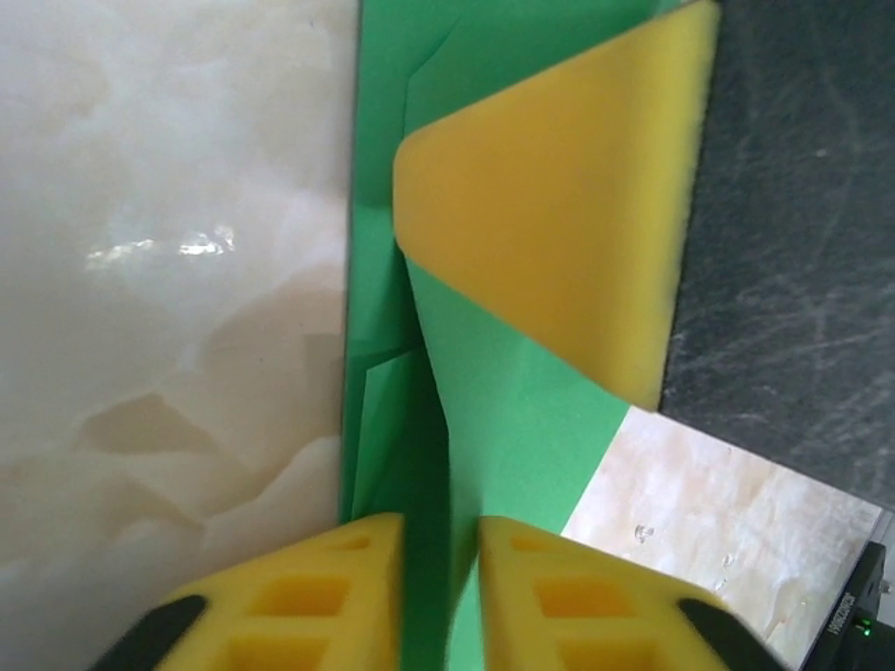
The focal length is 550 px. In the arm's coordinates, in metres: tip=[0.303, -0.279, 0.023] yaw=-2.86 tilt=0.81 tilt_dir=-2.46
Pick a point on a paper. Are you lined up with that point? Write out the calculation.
Paper: at (518, 421)
Spot straight below the gripper: (422, 530)
Error right in the image ≈ 0.026 m
Error up in the image ≈ 0.014 m
Image right, in the arm's axes = (cos(yaw), sin(yaw)) = (cos(-2.86), sin(-2.86)) = (-0.961, -0.278)
Image up, in the arm's axes = (-sin(yaw), cos(yaw)) = (0.278, -0.961)
Move = error right × image right + error up × image up = 0.026 × (-0.961, -0.278) + 0.014 × (0.278, -0.961) = (-0.021, -0.021) m
Target = tip + move = (0.303, -0.279) + (-0.021, -0.021) = (0.282, -0.300) m
Distance to move = √((-0.021)² + (-0.021)²) = 0.030 m
Lined up (within 0.02 m)? 0.030 ≥ 0.02, so no
